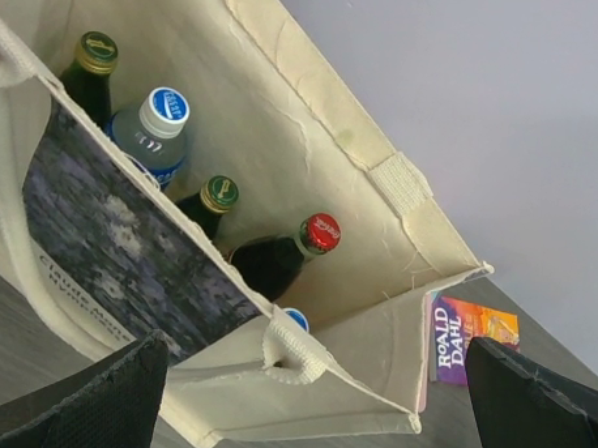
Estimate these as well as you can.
The camera sees the red cap at a depth of 36.1 cm.
Seen from the wrist camera, the bag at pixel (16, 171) is offset from the fingertips by 18.4 cm left.
The camera sees the blue-capped bottle at pixel (146, 131) at a depth of 36.9 cm.
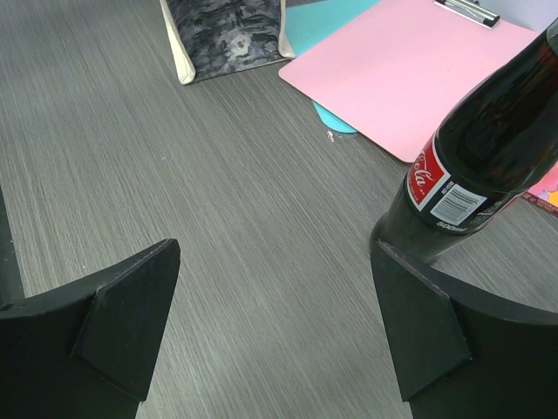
The camera sees the dark cola bottle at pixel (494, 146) at a depth of 16.4 cm.
Seen from the wrist camera, the dark cola bottle is offset from the fingertips by 10.7 cm right.
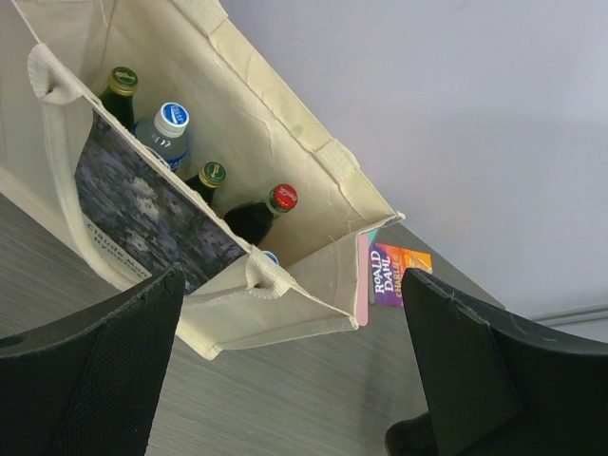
The camera sees the blue-capped bottle at pixel (161, 132) at a depth of 38.3 cm.
Seen from the wrist camera, the red cap is offset from the fingertips by 1.4 cm left.
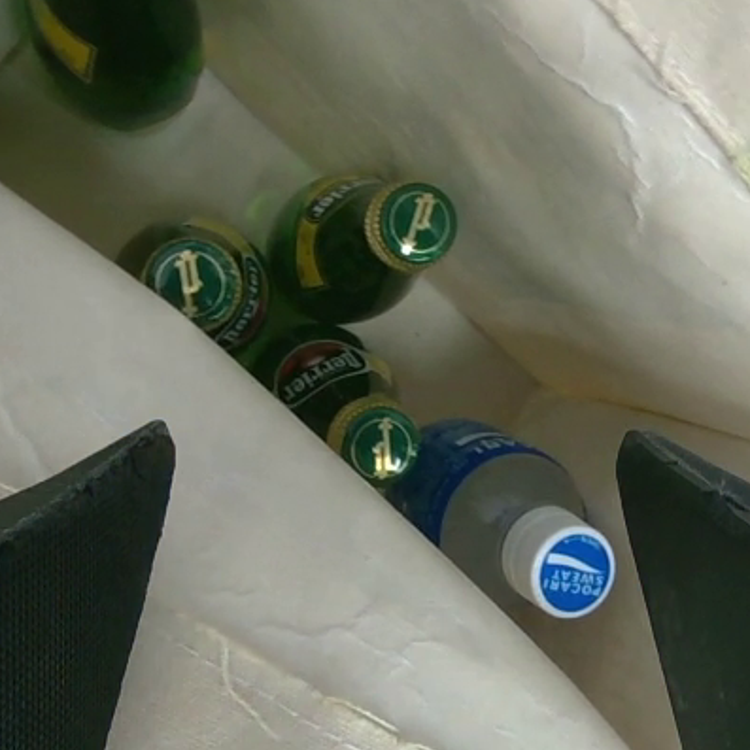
The camera sees the canvas bag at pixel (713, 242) at a depth of 17.0 cm.
Seen from the wrist camera, the canvas bag is offset from the fingertips by 7.1 cm right.
